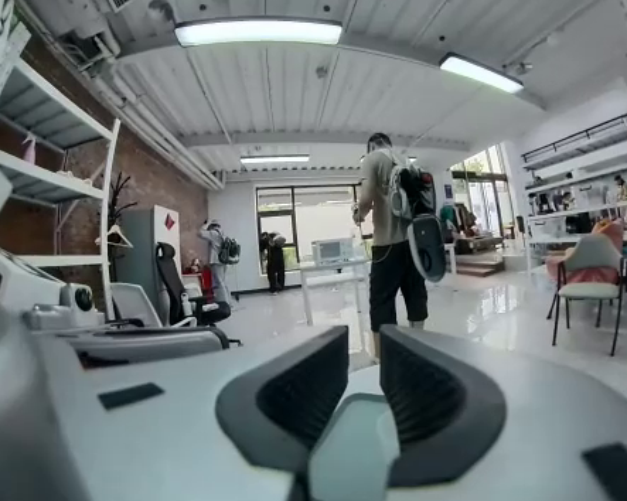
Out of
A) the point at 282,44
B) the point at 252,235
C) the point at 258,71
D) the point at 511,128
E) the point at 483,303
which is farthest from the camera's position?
the point at 252,235

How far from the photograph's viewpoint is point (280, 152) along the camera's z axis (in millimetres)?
4076

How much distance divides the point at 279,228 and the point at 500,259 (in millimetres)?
4924

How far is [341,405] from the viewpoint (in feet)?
1.294

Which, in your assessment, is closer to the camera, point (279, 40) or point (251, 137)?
point (279, 40)

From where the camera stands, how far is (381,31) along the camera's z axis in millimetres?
1304

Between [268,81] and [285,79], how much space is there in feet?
0.664

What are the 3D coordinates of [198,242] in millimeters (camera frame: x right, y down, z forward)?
(-2391, -115, 4352)

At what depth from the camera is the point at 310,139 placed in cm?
328.5

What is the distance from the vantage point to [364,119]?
292.9 centimetres

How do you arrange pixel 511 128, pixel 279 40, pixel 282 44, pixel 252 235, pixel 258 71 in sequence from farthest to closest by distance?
1. pixel 252 235
2. pixel 511 128
3. pixel 258 71
4. pixel 282 44
5. pixel 279 40

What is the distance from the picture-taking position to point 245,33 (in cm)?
107.5

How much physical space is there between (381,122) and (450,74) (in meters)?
1.400

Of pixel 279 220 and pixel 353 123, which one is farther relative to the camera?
pixel 279 220

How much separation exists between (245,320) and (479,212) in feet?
18.614

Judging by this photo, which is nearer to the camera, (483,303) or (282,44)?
(282,44)

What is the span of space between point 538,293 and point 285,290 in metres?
4.724

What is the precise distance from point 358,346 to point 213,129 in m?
3.698

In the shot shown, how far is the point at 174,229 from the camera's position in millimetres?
2388

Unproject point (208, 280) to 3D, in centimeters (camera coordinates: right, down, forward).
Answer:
(-169.0, 51.0, 342.1)

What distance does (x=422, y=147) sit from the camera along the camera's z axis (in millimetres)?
3579

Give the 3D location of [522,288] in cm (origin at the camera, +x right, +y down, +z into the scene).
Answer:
(294.5, 66.7, 219.5)

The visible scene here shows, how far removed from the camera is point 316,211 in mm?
4897
